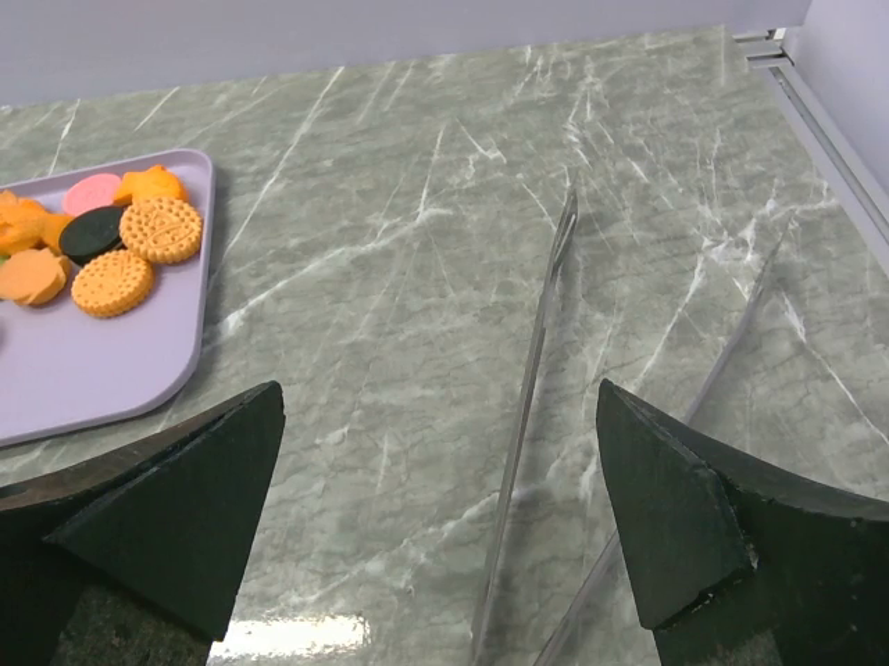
1. Which side of the round orange cookie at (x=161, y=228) is its far side from the gripper, right or left, as the camera sees it?
left
2. Which way, left or right, should you tell someone standing in front of the camera and facing it to turn so the black disc at (x=90, y=235) is straight ahead?
right
3. Which direction, left or right, do you sweep the round orange cookie to get it farther from the gripper, as the camera sees it?
left
